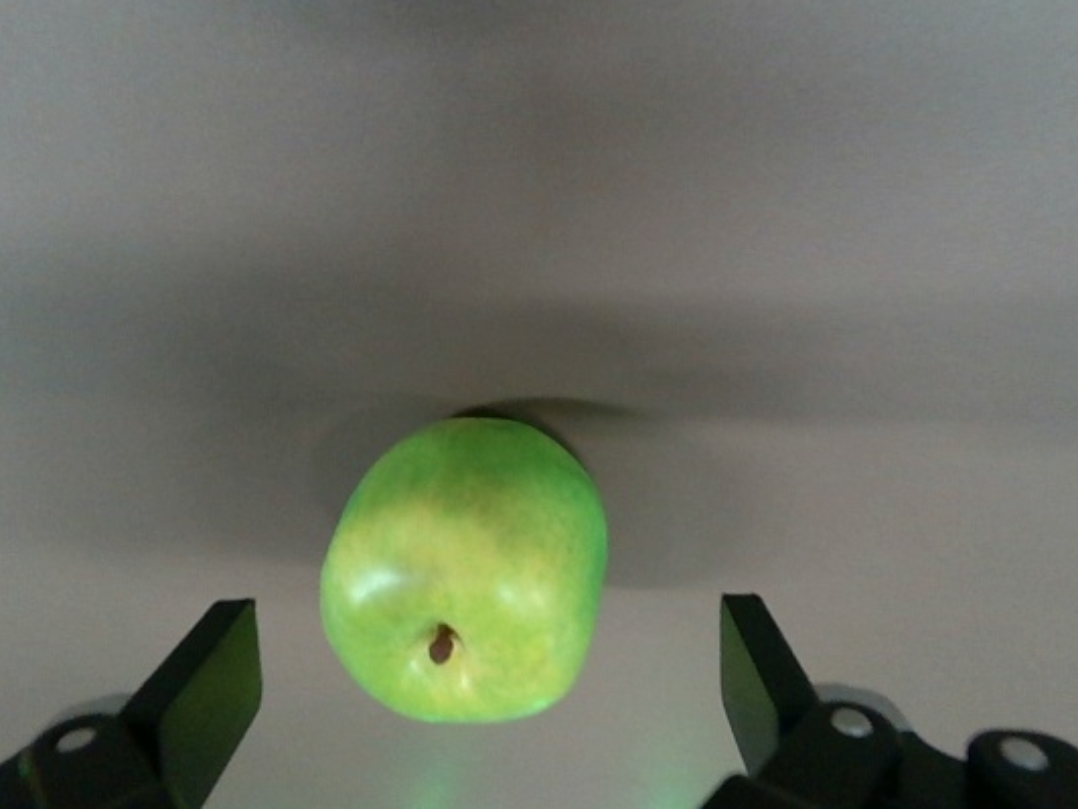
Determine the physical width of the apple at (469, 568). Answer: 0.078 meters
